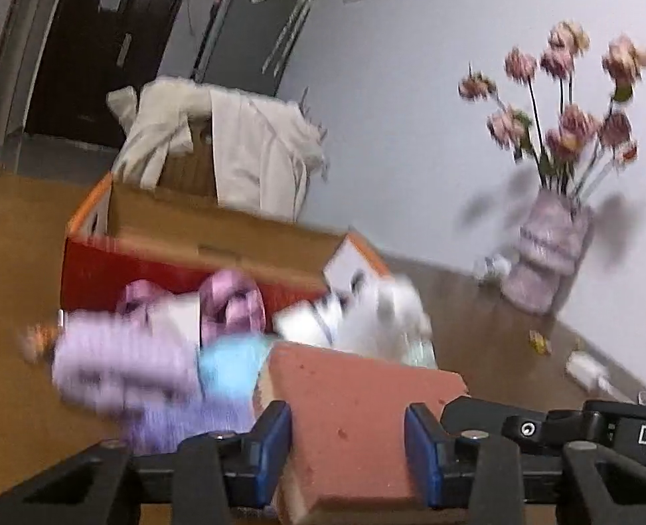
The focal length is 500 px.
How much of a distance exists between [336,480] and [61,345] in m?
0.228

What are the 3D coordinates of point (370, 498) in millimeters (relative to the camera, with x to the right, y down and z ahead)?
(13, 68, 133)

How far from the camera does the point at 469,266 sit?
1236 mm

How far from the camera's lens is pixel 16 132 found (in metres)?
3.939

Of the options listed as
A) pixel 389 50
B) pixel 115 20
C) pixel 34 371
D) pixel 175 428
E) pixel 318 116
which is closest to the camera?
pixel 175 428

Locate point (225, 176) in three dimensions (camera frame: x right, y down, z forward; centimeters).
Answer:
(-25.4, -22.5, 126.5)

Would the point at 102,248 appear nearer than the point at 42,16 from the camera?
Yes

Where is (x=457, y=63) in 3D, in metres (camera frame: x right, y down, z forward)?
(0.410, -0.627, 1.425)

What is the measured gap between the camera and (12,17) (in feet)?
9.353

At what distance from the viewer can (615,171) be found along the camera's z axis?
2.841 feet

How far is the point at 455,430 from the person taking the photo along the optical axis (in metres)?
0.159

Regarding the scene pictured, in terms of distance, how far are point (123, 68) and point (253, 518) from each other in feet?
15.731

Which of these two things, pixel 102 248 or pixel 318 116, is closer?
pixel 102 248

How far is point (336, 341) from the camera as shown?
1.204 ft

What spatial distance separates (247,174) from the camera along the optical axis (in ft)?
4.215

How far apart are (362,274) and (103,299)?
0.304 m

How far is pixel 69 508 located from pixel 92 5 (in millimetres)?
4987

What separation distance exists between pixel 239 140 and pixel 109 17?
12.447ft

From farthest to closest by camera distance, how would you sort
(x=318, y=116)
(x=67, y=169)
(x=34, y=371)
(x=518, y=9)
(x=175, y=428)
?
1. (x=67, y=169)
2. (x=318, y=116)
3. (x=518, y=9)
4. (x=34, y=371)
5. (x=175, y=428)

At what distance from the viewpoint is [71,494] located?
0.079 m

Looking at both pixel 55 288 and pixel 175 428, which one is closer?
pixel 175 428

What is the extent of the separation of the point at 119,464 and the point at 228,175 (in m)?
1.228

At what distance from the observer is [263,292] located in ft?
1.384
